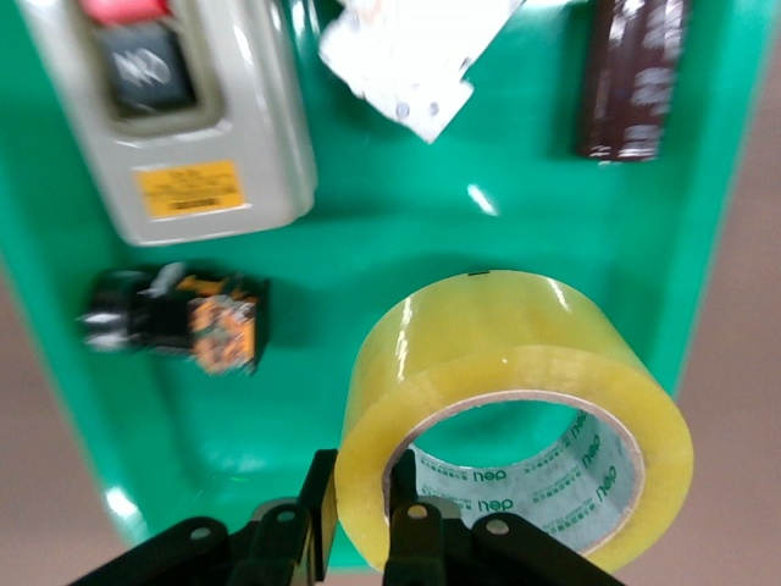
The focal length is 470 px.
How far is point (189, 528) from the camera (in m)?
0.11
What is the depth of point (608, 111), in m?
0.15
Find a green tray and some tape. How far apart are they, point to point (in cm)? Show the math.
Green tray: at (179, 442), depth: about 25.0 cm
Tape: at (500, 336), depth: about 12.9 cm
Gap in the image plane: about 15.7 cm
Depth gap = 25.0 - 12.9 = 12.1 cm
Distance = sqrt(gap in the image plane^2 + depth gap^2) = sqrt(15.7^2 + 12.1^2) = 19.8 cm
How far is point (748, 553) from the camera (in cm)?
29.0
